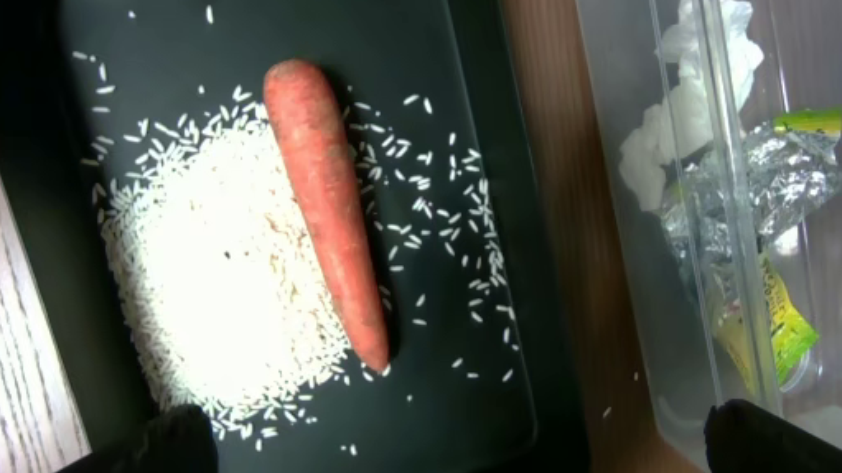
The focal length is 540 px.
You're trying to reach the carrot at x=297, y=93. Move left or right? Left, no doubt.
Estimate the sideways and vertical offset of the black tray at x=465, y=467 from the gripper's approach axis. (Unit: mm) Move 5mm right and 145mm down.
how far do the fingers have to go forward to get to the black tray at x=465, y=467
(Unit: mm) About 119mm along the axis.
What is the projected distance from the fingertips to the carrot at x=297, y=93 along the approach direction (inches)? The carrot at x=297, y=93 is 5.9in ahead.
